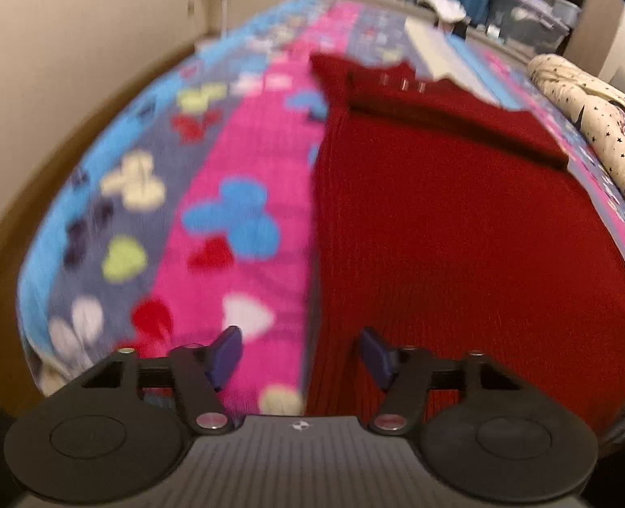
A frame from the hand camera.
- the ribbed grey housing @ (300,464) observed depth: 4.7 centimetres
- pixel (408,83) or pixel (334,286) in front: pixel (334,286)
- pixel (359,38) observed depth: 64.0 centimetres
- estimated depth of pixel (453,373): 8.5 centimetres
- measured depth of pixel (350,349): 16.3 centimetres
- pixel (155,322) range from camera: 16.9 centimetres
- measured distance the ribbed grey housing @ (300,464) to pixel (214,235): 18.4 centimetres
